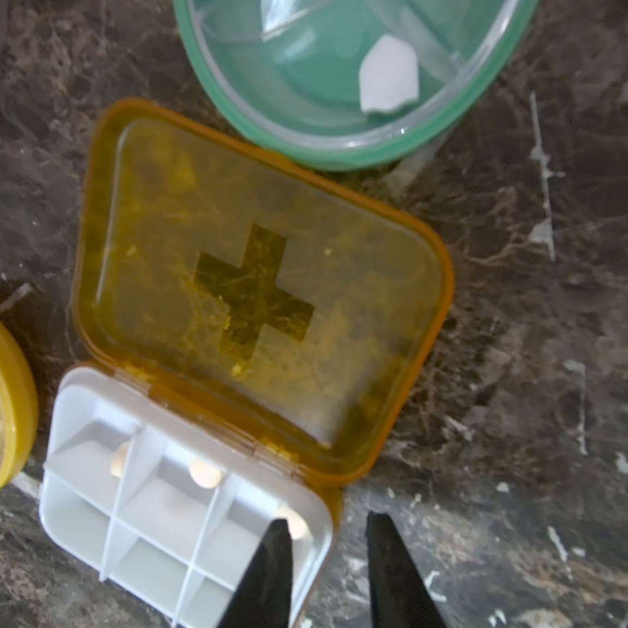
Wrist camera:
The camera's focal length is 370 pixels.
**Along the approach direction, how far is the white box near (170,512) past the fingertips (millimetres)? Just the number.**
16

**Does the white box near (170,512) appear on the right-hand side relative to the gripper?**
no

